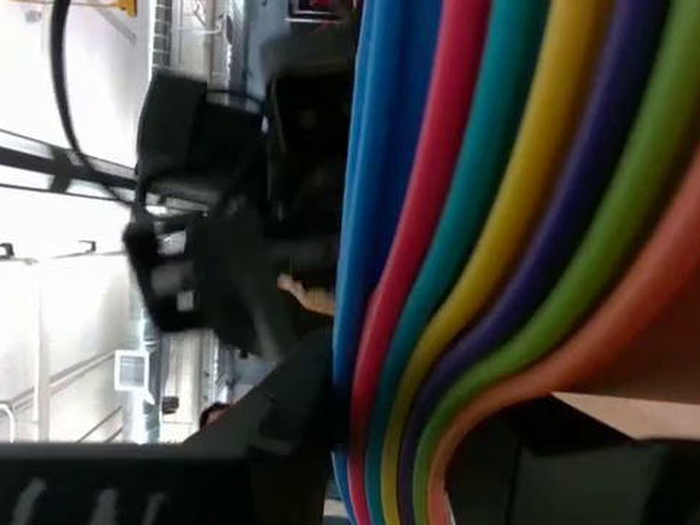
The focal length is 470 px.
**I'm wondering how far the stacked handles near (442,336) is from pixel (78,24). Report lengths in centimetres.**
424

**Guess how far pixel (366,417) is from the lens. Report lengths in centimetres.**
8

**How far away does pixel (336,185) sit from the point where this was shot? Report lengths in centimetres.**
21

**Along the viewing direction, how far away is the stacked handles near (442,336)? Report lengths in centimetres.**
7

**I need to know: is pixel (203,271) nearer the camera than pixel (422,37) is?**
no

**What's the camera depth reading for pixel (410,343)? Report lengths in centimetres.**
7

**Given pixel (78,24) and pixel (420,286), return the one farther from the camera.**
pixel (78,24)

